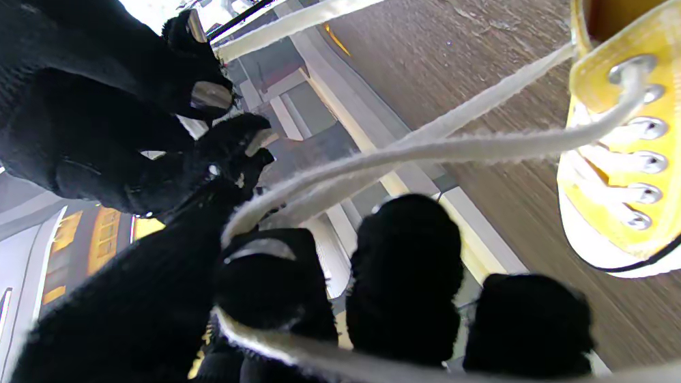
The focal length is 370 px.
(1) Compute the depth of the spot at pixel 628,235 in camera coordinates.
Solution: about 17.8 cm
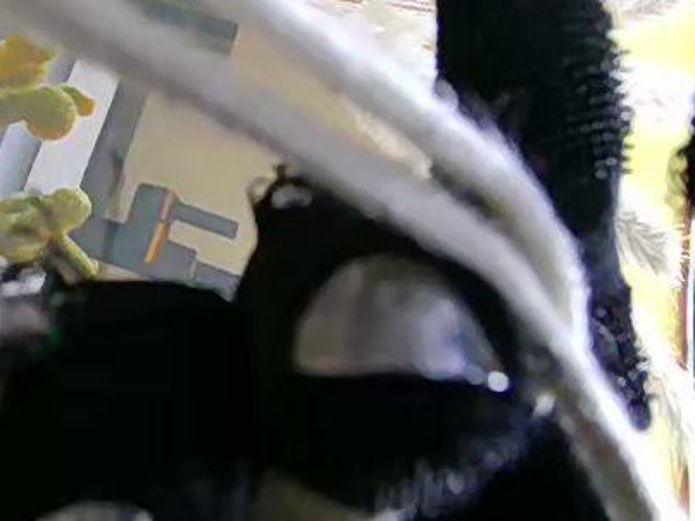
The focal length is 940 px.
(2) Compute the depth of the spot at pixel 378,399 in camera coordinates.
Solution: about 7.0 cm
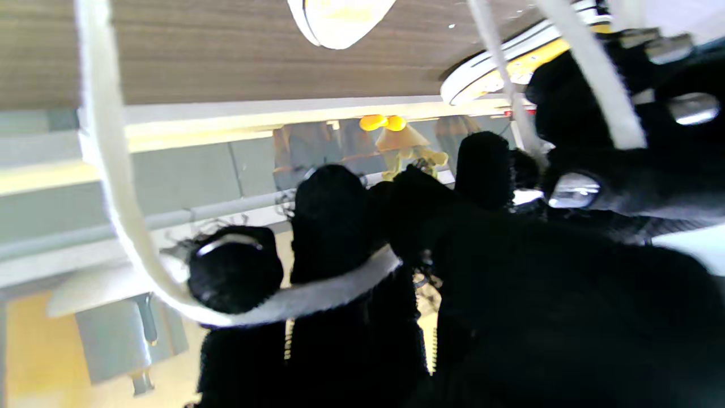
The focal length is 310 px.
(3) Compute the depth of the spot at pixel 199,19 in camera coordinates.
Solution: about 24.5 cm
